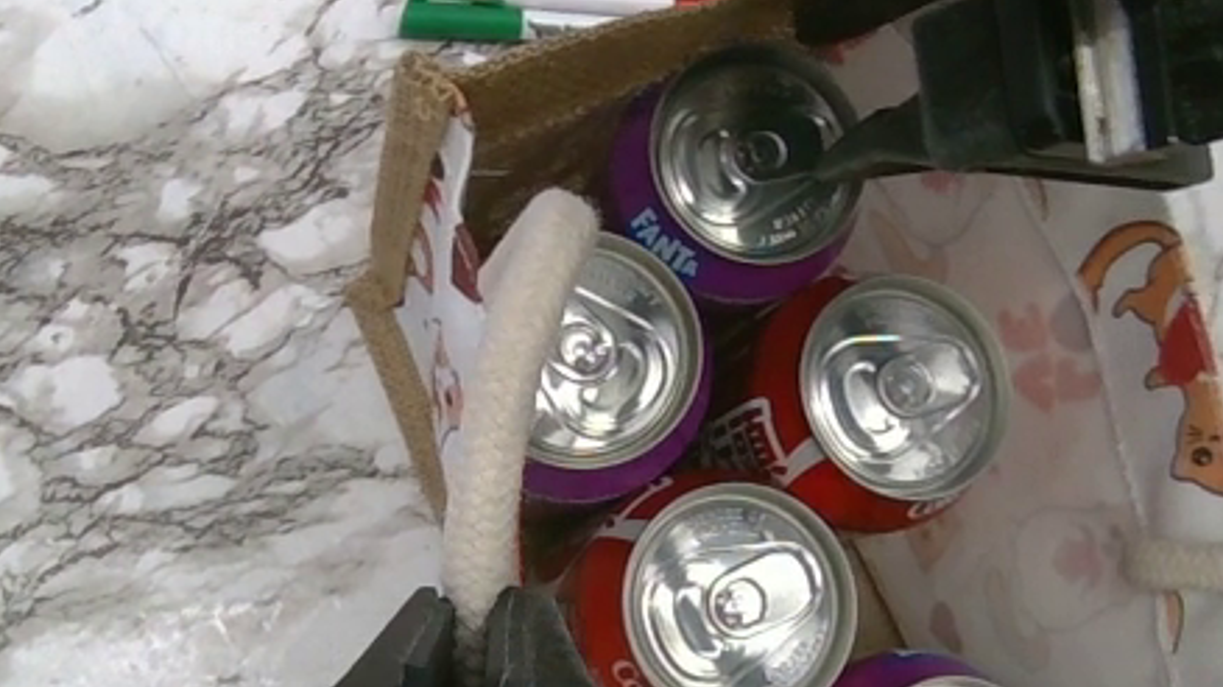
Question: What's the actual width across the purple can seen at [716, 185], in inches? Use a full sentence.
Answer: The true width of the purple can seen at [716, 185] is 1.9in.

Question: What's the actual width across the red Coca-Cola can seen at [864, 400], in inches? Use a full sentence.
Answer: The true width of the red Coca-Cola can seen at [864, 400] is 2.4in.

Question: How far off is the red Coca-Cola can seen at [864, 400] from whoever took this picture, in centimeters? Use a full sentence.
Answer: The distance between the lens and the red Coca-Cola can seen at [864, 400] is 25.3cm.

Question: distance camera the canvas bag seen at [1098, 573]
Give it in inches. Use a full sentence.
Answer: In this image, the depth of the canvas bag seen at [1098, 573] is roughly 10.2in.

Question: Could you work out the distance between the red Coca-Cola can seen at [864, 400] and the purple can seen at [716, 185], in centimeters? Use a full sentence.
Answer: The distance separating the red Coca-Cola can seen at [864, 400] and the purple can seen at [716, 185] is roughly 6.1cm.

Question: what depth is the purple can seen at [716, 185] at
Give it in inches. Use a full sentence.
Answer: From the lens, the purple can seen at [716, 185] is about 10.0in away.

